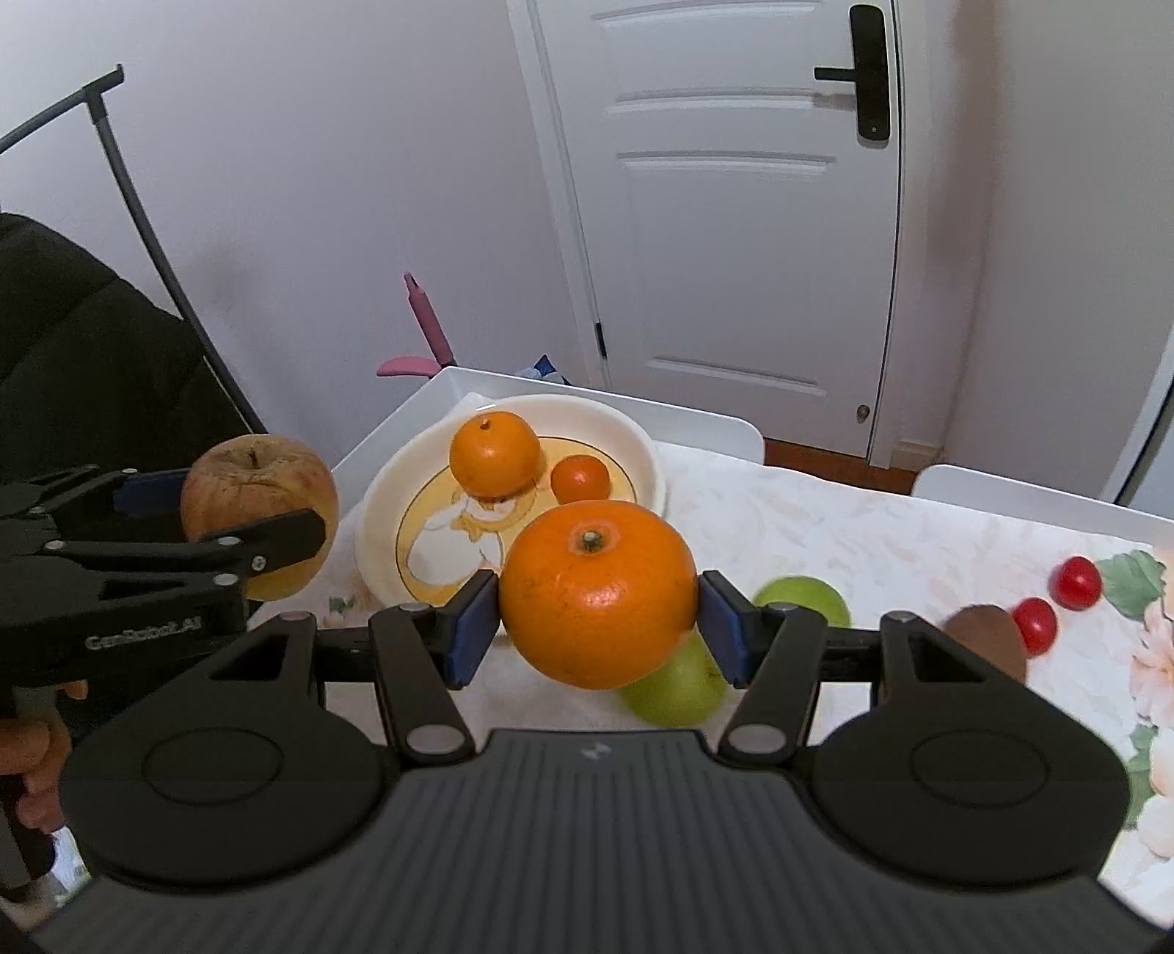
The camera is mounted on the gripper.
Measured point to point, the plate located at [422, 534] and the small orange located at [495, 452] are 7.9 centimetres apart.
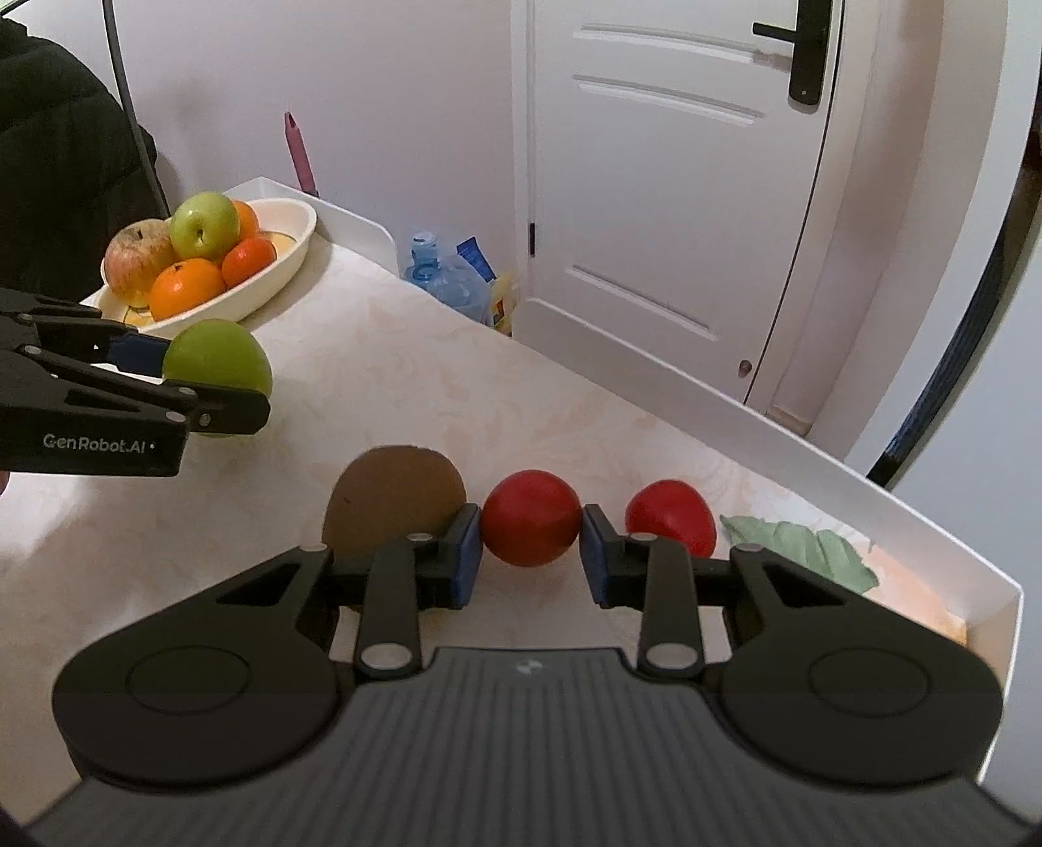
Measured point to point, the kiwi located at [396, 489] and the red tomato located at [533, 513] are 5.0 centimetres apart.
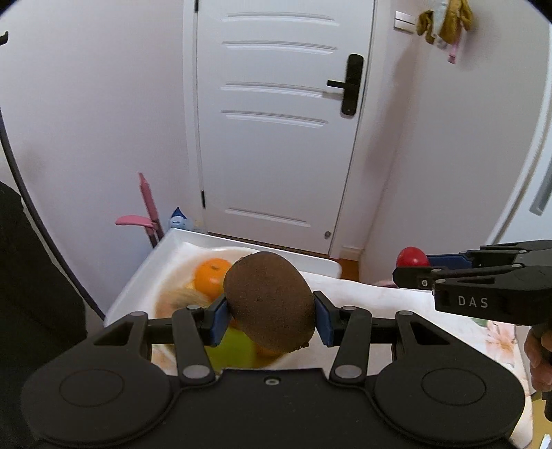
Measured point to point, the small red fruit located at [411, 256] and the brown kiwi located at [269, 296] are 14.0 centimetres apart.
